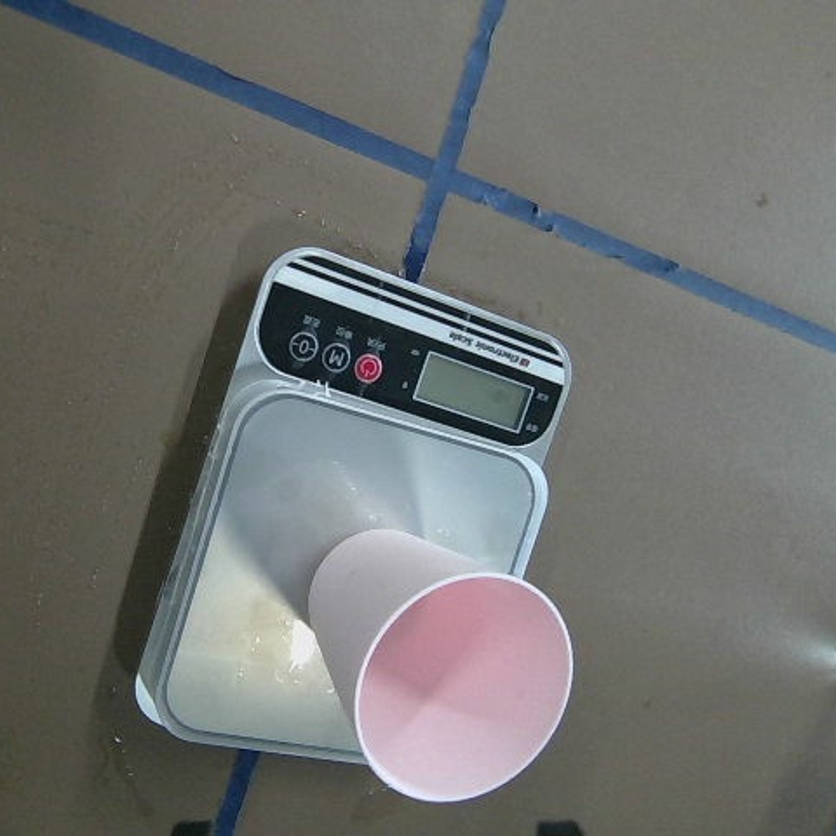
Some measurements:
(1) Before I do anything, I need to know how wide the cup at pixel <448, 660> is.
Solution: 3.1 inches
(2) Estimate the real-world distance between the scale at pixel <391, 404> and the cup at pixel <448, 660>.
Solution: 4.2 inches
